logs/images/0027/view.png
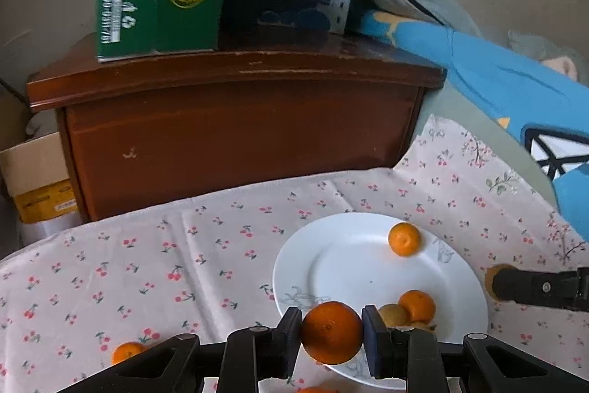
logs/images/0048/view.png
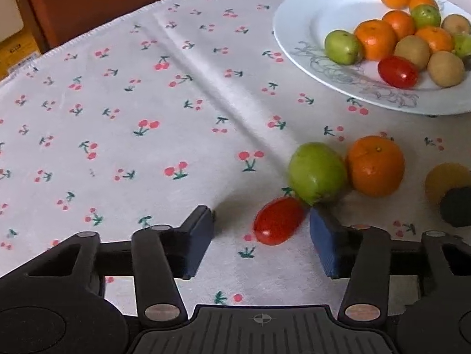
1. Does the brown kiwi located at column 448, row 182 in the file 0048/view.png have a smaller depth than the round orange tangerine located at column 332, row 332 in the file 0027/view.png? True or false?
false
